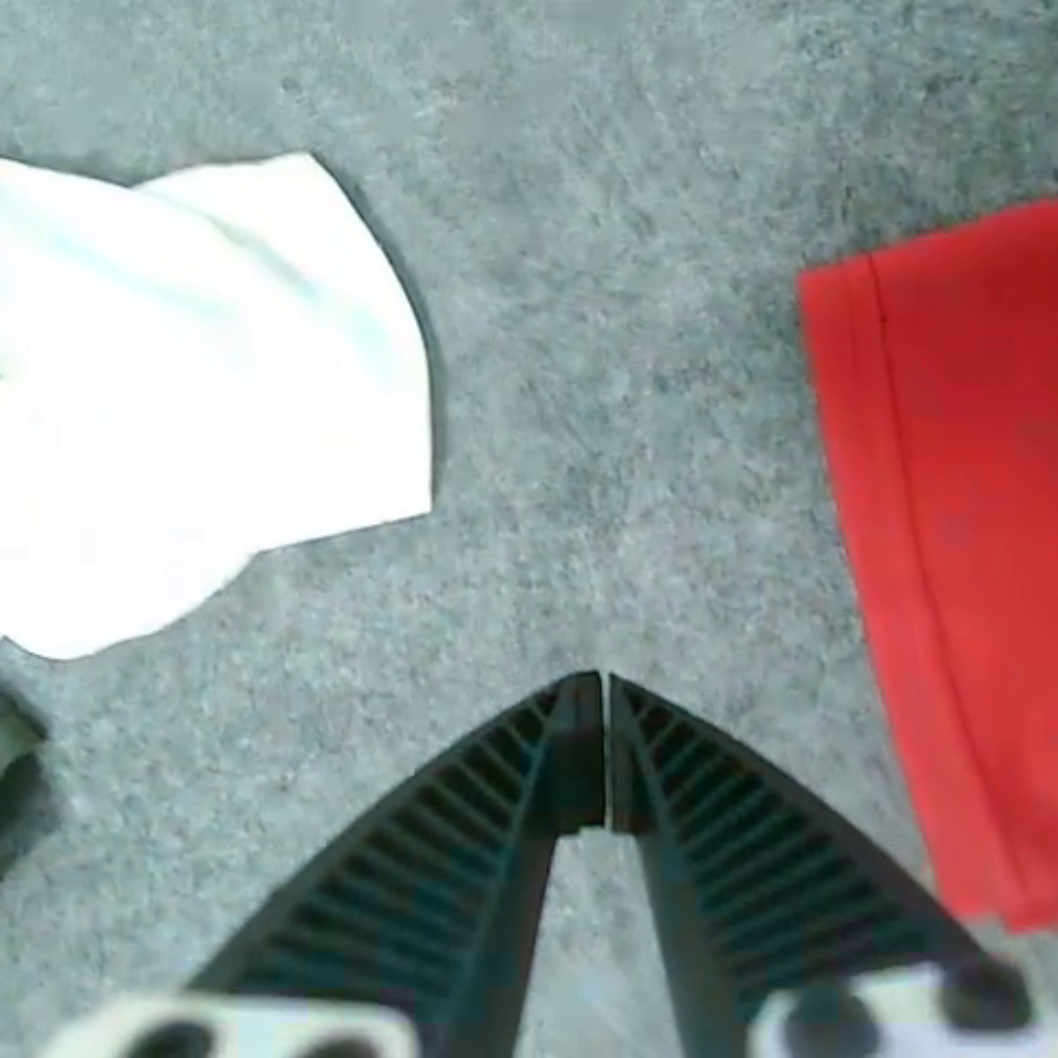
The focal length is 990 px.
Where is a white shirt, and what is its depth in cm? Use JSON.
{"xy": [177, 397], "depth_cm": 24.1}
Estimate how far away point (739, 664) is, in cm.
23.3
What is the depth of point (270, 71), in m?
0.25
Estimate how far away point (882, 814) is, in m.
0.23
